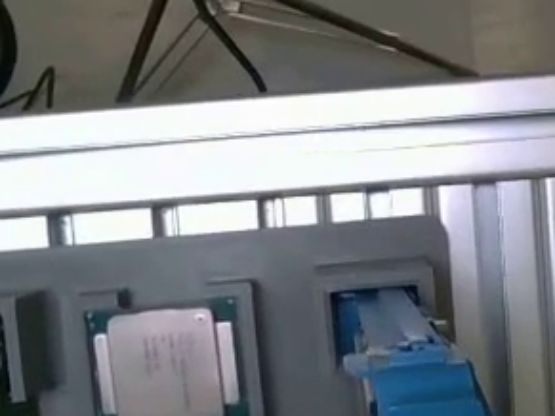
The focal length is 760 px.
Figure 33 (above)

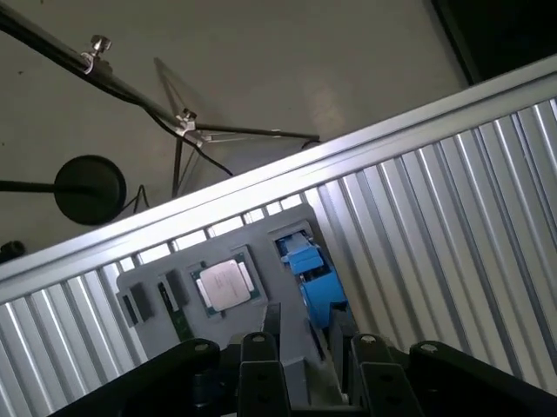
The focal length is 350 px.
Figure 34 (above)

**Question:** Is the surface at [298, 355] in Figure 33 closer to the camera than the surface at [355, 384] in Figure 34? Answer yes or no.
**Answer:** No

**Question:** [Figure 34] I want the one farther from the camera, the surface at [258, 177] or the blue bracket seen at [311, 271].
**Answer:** surface at [258, 177]

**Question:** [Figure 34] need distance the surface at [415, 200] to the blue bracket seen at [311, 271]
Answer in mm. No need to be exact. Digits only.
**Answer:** 203

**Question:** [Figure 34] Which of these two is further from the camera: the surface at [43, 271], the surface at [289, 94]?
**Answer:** surface at [289, 94]

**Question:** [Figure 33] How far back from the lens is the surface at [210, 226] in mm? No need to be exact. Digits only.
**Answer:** 293

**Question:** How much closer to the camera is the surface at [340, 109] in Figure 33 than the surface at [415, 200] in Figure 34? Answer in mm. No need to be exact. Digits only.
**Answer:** 60

